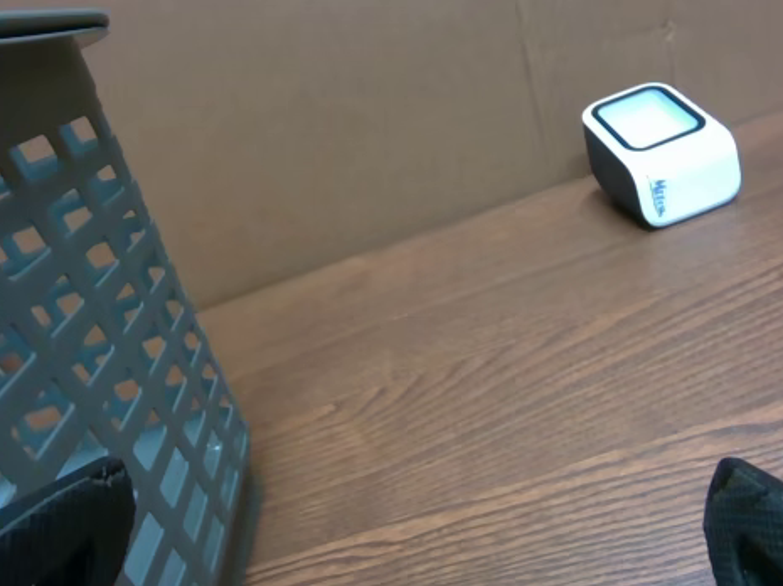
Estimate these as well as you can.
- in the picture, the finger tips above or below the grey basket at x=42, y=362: below
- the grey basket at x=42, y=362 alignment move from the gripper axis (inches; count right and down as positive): (-5, 1)
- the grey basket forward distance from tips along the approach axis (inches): 3
